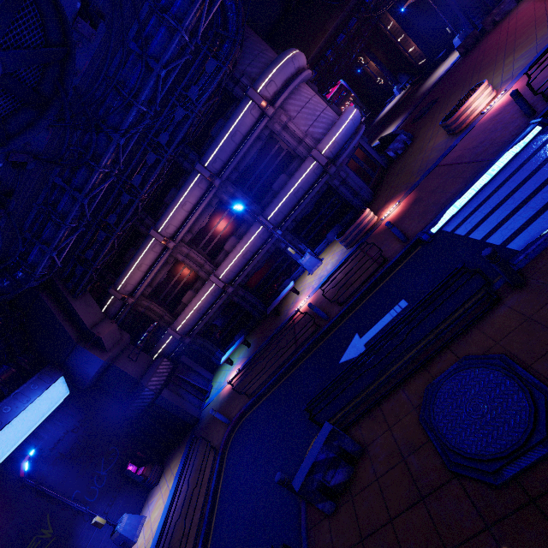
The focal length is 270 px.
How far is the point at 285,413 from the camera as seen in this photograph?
32.4 ft

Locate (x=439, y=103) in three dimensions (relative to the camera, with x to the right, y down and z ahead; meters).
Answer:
(11.32, -11.67, 18.72)

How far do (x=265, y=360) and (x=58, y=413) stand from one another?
1213 centimetres

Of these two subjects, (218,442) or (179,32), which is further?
(218,442)

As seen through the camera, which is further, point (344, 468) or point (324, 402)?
point (324, 402)

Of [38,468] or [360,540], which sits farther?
[38,468]

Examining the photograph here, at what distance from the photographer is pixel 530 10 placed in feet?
52.4

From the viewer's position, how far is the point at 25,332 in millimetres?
15336

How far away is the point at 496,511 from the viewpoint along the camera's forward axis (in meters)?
3.78

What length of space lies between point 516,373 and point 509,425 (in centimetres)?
87

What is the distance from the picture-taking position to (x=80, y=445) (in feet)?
48.8

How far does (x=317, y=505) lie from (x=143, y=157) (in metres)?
15.2

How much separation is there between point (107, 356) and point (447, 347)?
1741cm

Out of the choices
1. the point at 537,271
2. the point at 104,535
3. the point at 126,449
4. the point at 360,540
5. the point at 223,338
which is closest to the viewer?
the point at 360,540

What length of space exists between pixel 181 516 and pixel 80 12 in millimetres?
16650

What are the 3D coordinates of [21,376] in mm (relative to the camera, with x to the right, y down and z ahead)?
(-13611, 5523, 14789)

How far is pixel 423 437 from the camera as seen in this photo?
5.21 metres

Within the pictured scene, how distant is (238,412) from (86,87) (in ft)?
47.7

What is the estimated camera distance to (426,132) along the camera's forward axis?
665 inches

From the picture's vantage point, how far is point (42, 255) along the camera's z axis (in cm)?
1044

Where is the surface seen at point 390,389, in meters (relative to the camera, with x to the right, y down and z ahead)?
(2.74, 2.72, 6.48)

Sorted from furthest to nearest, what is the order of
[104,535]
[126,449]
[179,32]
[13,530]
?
[126,449] > [104,535] > [13,530] > [179,32]

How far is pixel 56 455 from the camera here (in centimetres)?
1386
